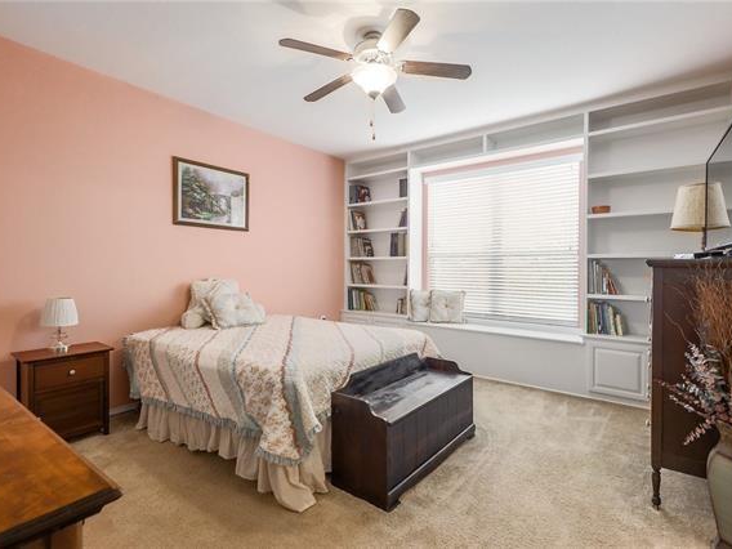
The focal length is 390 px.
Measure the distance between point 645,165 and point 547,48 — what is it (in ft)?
4.96

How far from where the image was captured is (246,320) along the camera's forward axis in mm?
3300

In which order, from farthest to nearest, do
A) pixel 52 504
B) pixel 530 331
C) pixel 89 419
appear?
pixel 530 331 > pixel 89 419 > pixel 52 504

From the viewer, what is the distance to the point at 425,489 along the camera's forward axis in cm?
202

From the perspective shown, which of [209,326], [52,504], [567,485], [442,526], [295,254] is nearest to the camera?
[52,504]

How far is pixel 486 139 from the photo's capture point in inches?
158

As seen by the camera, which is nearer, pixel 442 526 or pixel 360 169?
pixel 442 526

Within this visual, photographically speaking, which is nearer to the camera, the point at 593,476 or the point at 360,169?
the point at 593,476

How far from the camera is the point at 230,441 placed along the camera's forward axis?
227cm

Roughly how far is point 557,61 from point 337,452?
9.57ft

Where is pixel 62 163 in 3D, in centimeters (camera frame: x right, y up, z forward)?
(-216, 79, 280)

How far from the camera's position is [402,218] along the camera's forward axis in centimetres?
476

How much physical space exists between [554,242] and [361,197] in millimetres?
2436

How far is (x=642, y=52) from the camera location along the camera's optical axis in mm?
2531

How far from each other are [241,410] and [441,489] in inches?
44.7

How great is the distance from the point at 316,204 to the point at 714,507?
14.0 feet

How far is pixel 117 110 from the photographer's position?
10.1 ft

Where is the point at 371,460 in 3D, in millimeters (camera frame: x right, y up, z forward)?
(29, -922, 1918)

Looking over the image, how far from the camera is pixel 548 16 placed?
2196 millimetres

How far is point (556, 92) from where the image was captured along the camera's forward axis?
3.15 m

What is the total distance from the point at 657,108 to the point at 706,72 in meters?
0.49

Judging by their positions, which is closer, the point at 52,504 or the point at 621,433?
the point at 52,504

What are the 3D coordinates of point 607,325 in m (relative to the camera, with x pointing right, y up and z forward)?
(2.10, -0.44, 3.32)
